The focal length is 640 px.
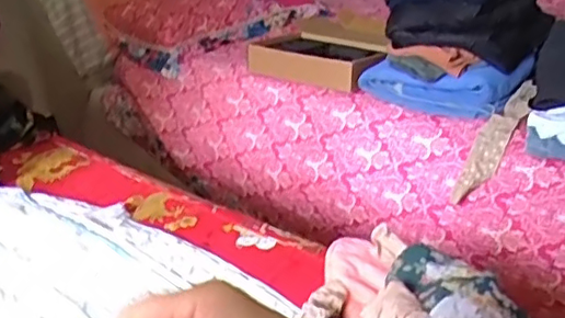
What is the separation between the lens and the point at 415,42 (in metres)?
1.449

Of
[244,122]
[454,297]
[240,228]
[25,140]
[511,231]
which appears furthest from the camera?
[244,122]

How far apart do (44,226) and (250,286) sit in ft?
1.381

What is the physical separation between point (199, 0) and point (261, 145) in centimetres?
61.6

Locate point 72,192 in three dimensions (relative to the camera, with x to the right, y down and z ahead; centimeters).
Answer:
(-41.8, 6.6, 129.3)

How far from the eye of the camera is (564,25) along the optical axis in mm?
1322

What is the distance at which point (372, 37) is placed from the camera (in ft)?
6.798

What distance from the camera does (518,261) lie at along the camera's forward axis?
4.205 ft

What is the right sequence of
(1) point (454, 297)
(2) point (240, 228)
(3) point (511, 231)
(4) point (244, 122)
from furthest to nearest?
(4) point (244, 122) → (3) point (511, 231) → (2) point (240, 228) → (1) point (454, 297)

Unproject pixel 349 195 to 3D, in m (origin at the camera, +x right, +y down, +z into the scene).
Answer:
(0.165, 0.090, 1.565)

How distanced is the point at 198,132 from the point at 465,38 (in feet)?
2.808

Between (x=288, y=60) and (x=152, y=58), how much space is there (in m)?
0.525

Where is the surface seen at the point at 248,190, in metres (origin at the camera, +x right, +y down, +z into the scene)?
(-0.097, 0.087, 1.804)

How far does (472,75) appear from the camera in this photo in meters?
1.419

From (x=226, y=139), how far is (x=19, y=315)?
95.7 cm

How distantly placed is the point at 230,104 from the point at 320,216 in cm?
42.9

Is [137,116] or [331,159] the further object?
[137,116]

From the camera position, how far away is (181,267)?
1024 millimetres

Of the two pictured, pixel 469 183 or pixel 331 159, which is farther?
pixel 331 159

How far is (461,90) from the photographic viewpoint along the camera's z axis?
143.4 centimetres

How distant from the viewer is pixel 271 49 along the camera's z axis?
5.602 ft

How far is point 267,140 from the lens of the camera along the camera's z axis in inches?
68.97

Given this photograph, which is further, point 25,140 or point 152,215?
point 25,140
